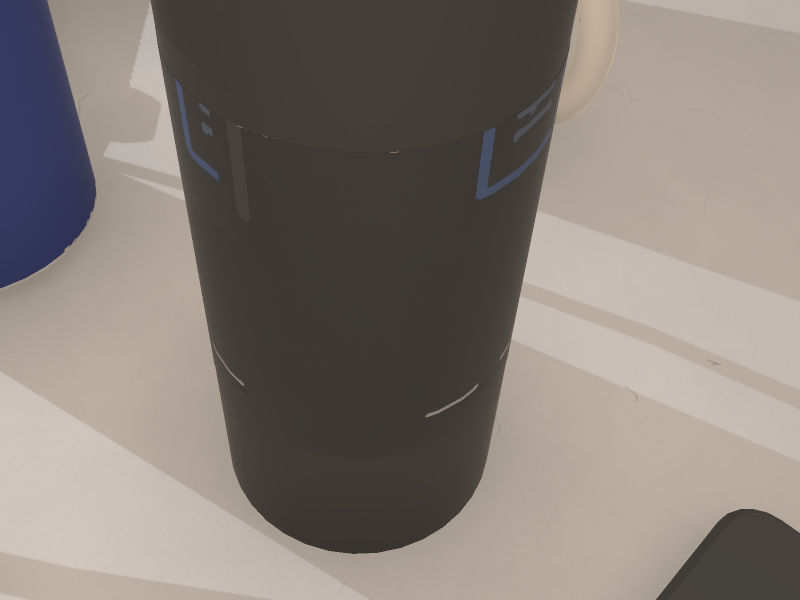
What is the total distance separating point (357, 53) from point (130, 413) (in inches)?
5.71

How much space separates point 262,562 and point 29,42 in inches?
4.88

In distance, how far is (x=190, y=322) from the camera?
0.840 feet

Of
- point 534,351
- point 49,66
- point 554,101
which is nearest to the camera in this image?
point 554,101

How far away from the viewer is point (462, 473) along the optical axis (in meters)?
0.210

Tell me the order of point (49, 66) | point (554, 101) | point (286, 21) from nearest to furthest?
point (286, 21) < point (554, 101) < point (49, 66)

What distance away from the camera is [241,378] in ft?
0.598

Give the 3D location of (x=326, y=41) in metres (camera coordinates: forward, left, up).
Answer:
(0.116, 0.008, 0.030)

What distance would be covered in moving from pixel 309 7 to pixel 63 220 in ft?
0.535

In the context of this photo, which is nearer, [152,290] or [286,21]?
[286,21]

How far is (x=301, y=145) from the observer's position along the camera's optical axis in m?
0.130

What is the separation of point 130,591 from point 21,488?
0.120 feet

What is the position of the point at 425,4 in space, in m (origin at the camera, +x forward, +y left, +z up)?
(0.113, -0.003, 0.033)

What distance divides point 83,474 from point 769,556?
0.148 meters

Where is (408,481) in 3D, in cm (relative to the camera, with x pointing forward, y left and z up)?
(19.7, -0.2, -3.5)

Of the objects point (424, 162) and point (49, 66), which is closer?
point (424, 162)

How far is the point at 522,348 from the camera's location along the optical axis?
255 millimetres

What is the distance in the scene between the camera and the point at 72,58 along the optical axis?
32.1 cm

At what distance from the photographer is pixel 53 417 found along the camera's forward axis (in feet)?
0.777

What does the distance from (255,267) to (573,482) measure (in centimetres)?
11.0

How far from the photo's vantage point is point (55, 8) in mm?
338

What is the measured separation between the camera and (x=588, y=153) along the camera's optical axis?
0.302 meters
